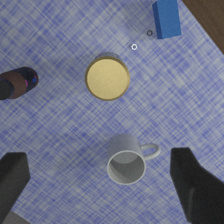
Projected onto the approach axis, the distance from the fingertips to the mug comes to 36 centimeters.
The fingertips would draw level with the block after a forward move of 32 centimeters.
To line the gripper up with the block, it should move 9 centimeters right and 8 centimeters up.
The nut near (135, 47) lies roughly 36 centimeters from the fingertips.
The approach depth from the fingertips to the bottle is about 26 centimeters.
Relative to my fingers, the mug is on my right.
